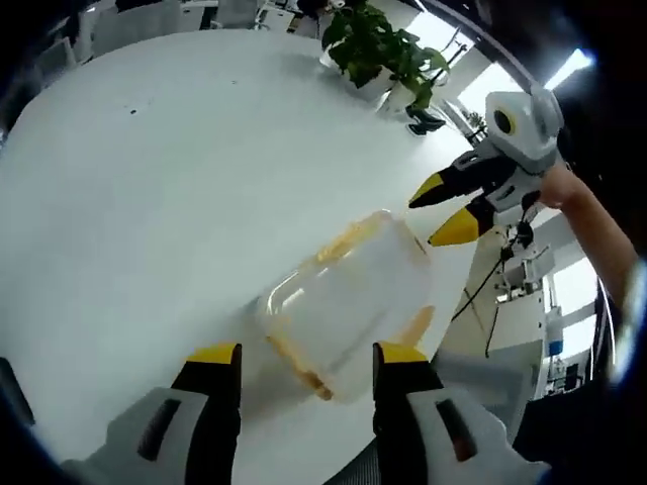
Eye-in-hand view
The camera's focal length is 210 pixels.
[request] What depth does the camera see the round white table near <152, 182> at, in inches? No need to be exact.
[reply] Estimated at 7 inches.
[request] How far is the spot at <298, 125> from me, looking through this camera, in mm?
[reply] That's 326 millimeters.
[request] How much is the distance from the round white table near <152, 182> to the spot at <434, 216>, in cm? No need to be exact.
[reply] Just about 48 centimeters.
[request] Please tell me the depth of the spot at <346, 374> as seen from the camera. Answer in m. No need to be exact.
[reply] I'd estimate 0.20 meters.
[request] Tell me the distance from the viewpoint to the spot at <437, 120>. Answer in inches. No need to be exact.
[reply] The depth is 23 inches.
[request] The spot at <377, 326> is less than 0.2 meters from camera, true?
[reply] No.
